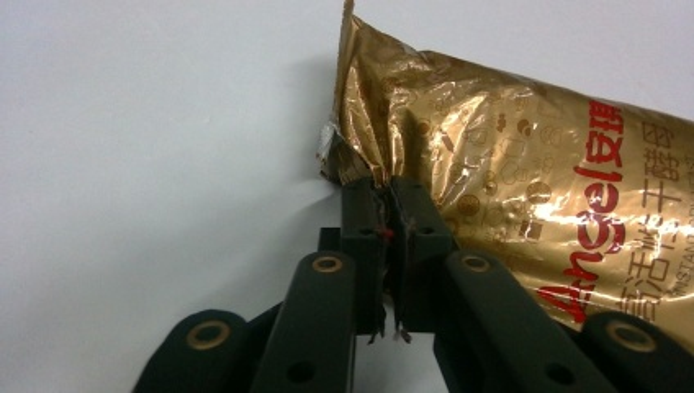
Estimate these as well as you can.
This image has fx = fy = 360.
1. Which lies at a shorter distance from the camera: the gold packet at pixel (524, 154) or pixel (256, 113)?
gold packet at pixel (524, 154)
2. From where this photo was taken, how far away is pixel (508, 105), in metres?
0.087
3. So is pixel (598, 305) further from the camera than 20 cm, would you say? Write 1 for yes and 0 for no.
0
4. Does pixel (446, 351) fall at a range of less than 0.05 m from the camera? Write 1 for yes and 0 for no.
0
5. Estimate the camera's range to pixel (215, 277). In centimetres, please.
9.9
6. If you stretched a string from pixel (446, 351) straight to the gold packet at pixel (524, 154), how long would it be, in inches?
1.9
